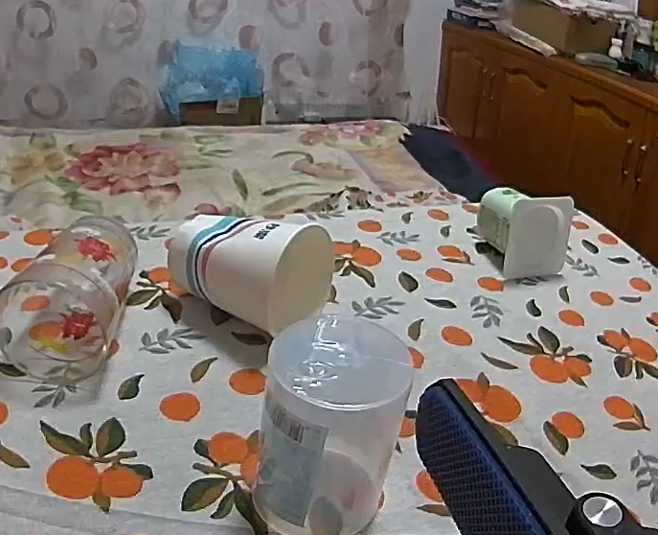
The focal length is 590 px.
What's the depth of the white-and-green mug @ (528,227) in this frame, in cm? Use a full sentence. Along the camera's viewing axis, the white-and-green mug @ (528,227) is 43.5 cm out.
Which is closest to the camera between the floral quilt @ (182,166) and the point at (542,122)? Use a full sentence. Comparing the floral quilt @ (182,166) with the point at (542,122), the nearer to the camera is the floral quilt @ (182,166).
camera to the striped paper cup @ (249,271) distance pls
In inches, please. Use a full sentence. From the viewpoint of this photo, the striped paper cup @ (249,271) is 12.8 in away.
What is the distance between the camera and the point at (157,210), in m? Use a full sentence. The distance from the camera to the point at (157,210) is 1.103 m.
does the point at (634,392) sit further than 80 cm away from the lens No.
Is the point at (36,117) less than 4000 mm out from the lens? Yes.
